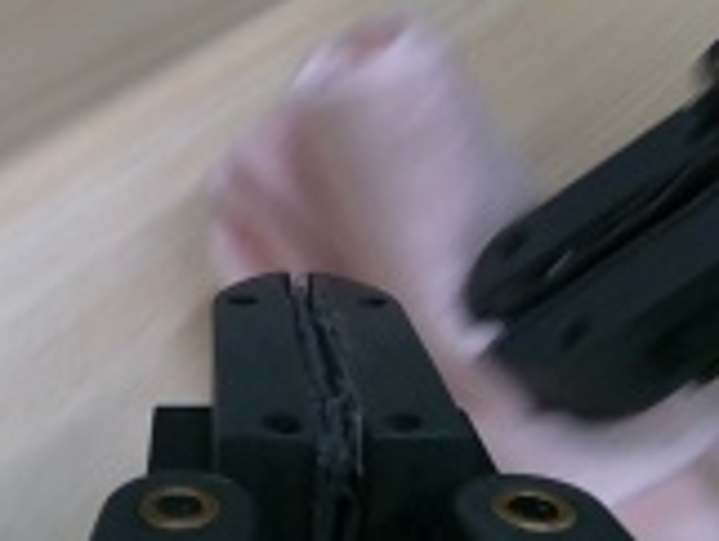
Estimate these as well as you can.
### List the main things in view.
Two black grippers, a pale pink cloth, a light wood-grained surface

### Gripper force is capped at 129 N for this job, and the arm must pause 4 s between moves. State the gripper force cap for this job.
129 N

### Depth of the surface at [551, 400] from the viewer? (in cm) A rough figure will do. Reply in plain English.
About 12 cm from the camera.

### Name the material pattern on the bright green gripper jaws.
The jaws are black, not green.

### Checking: how far is the surface at [42, 140] from my camera right now? (in cm) A rough figure will do. Reply in plain English.
17 cm, roughly.

### What's the length of the vector from the surface at [203, 301] to the cloth near [381, 154]? (in cm) A rough figure will do. Reply in plain English.
About 5 cm, straight-line.

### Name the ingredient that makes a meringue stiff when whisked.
Egg whites

### Determine whether the cloth near [381, 154] is positioned farther from the camera than the surface at [131, 24]. Yes or no?
no

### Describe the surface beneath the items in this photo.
It is a light, wood-grained surface.

